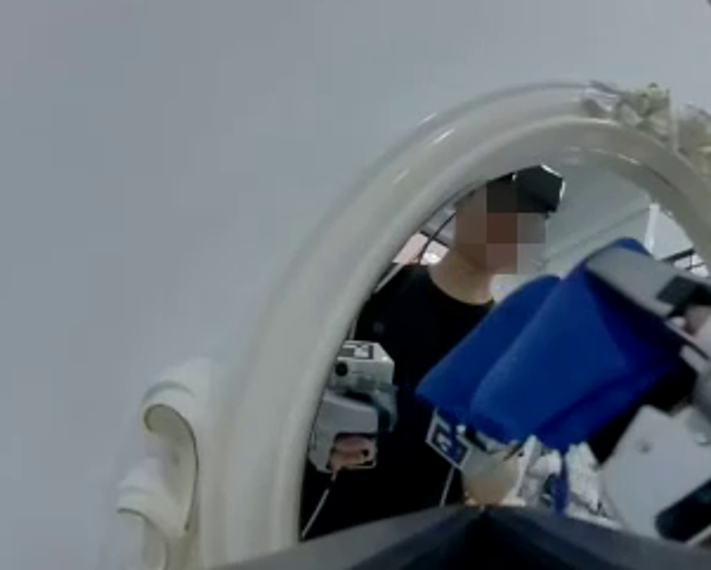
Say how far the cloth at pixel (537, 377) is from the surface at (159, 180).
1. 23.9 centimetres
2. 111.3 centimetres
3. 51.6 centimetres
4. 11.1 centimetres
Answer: 1
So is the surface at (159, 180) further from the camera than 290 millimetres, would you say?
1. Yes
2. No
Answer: 2
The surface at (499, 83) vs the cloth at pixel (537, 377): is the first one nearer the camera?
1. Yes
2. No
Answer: 2
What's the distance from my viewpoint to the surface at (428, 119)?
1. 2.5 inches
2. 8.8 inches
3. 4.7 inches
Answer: 2
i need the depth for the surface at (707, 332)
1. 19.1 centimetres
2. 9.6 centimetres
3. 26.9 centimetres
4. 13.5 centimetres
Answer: 2
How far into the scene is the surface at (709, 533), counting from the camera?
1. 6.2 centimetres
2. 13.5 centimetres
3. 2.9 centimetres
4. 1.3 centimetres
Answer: 1
